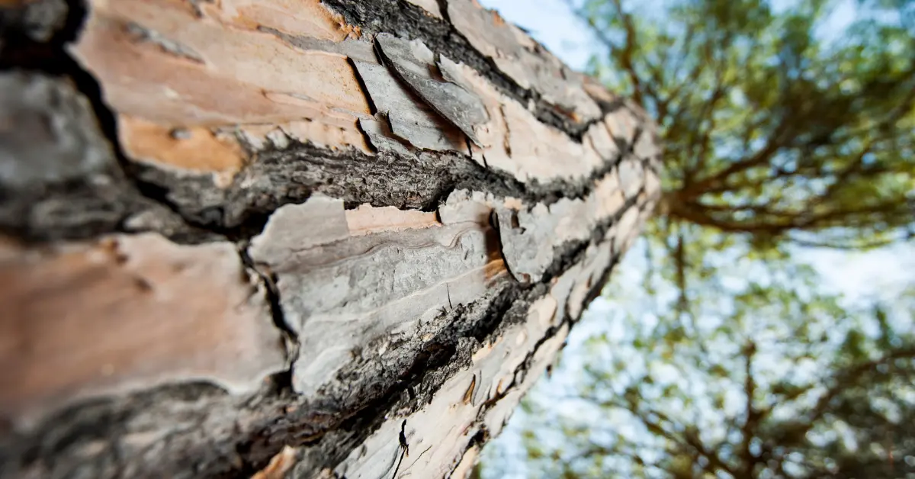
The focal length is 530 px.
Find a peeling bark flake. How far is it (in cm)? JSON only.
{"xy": [433, 88], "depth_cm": 18.0}
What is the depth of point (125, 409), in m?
0.105
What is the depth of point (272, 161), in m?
0.133
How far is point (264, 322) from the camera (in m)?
0.122
